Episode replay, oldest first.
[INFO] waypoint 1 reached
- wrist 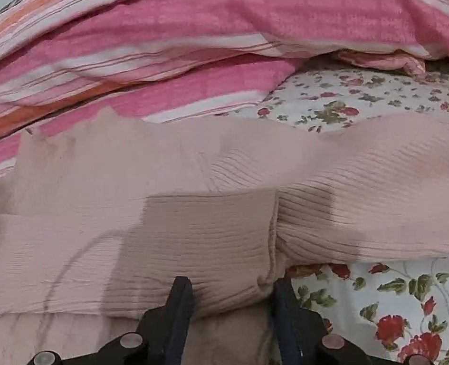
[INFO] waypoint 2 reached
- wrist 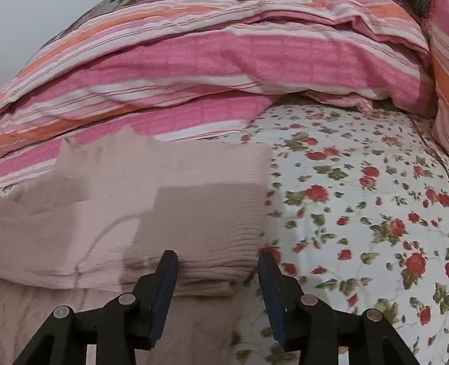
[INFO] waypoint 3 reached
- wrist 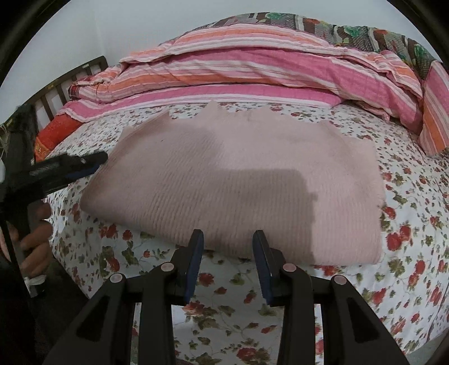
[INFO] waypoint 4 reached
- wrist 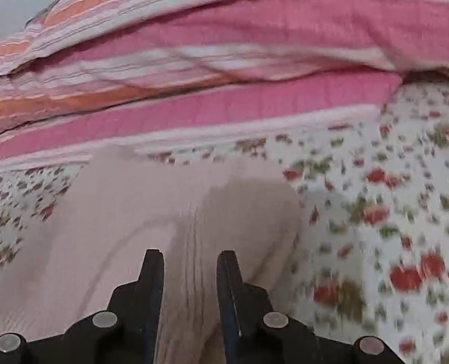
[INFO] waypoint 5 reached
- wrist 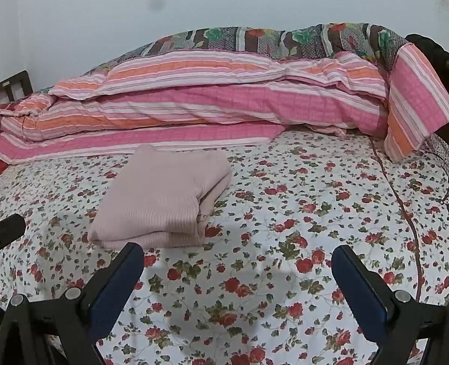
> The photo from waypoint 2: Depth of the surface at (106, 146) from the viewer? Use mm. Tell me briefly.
Maybe 282 millimetres.
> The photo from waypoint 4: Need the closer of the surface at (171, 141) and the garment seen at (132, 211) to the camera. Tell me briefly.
The garment seen at (132, 211).
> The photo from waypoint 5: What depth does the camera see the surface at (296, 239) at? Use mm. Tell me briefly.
Close to 300 millimetres.
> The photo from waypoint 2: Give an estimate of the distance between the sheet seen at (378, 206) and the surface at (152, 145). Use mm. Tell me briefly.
Estimated: 257 millimetres.
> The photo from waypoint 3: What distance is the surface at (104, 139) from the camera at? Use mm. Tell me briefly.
Roughly 349 millimetres from the viewpoint.
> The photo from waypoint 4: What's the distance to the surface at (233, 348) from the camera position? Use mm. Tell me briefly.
75 millimetres from the camera.
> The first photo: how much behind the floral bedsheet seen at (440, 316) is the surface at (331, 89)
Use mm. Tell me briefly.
by 198 millimetres
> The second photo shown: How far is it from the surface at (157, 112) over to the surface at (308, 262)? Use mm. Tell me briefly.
Just about 299 millimetres.
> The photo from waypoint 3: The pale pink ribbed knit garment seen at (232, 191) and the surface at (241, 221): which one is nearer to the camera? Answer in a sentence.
The surface at (241, 221) is nearer the lens.
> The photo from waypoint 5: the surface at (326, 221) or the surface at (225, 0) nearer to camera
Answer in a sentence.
The surface at (326, 221) is the nearer one.
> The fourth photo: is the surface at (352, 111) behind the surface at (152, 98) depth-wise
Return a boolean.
false
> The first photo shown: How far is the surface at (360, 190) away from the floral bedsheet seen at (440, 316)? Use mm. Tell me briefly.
About 77 millimetres apart.
